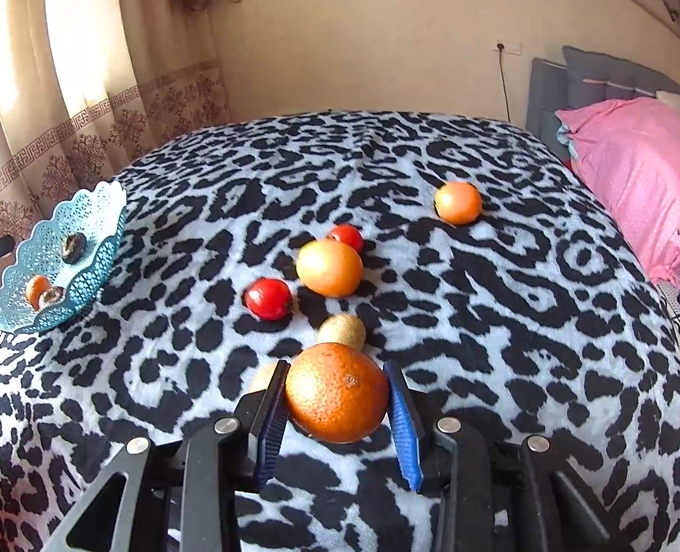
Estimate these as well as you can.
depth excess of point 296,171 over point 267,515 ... 215mm
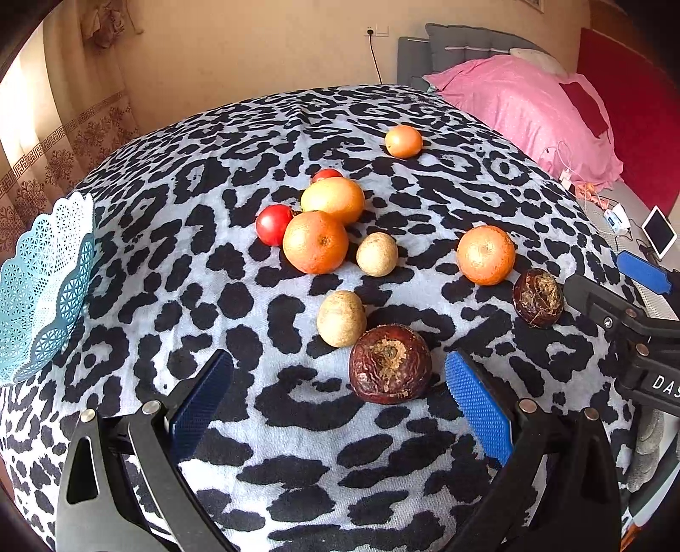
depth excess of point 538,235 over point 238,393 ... 62mm
